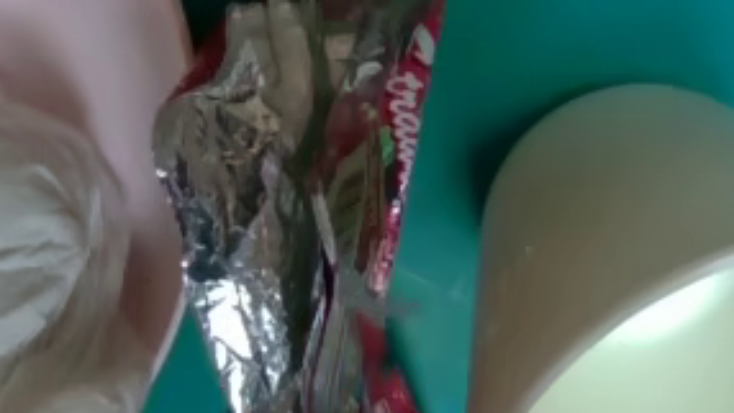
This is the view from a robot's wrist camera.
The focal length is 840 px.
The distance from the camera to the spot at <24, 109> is 13.9 centimeters.
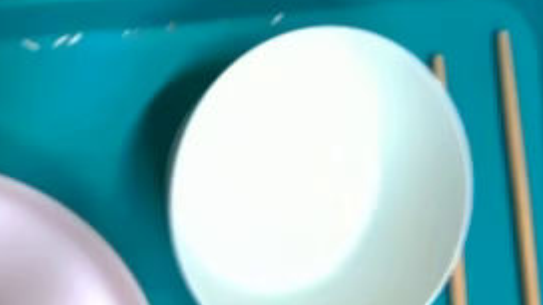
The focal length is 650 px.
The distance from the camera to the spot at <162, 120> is 25.5 centimeters.
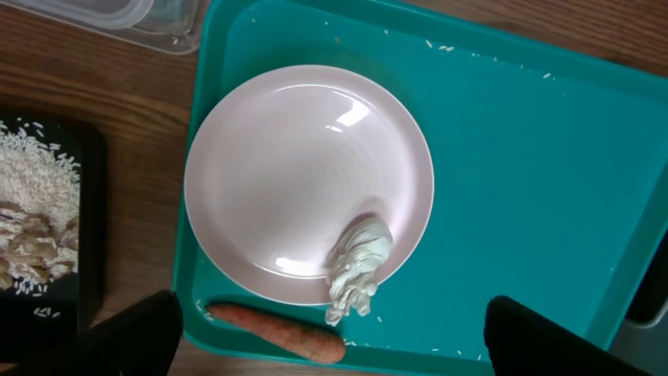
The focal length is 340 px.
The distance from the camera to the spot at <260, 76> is 23.2 centimeters.
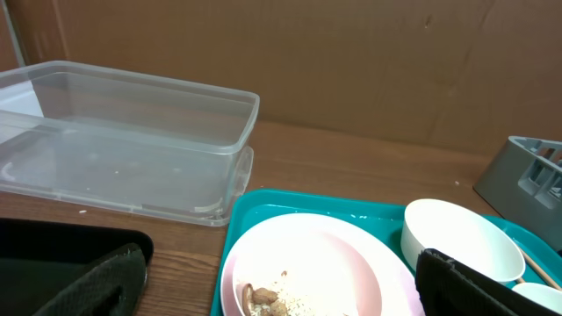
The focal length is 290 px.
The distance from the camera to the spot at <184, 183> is 30.4 centimeters.
